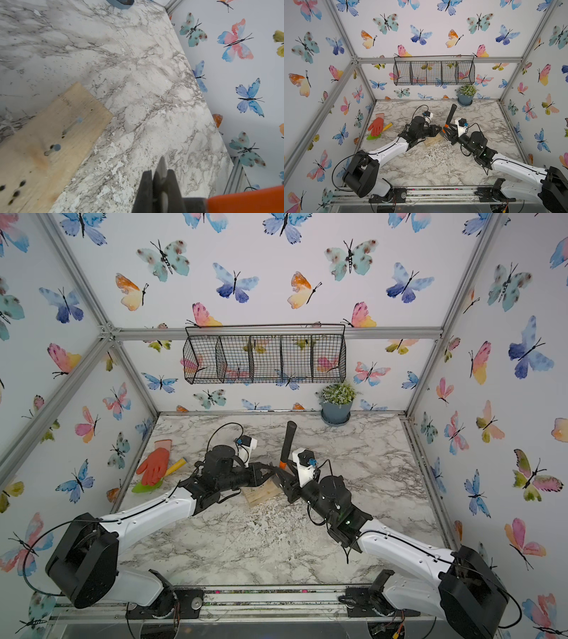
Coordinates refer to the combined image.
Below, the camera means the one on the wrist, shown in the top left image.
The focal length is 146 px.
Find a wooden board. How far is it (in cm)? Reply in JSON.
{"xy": [22, 164], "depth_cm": 15.7}
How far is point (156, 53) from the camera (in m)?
0.491
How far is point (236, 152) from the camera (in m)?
0.646
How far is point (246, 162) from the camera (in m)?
0.627
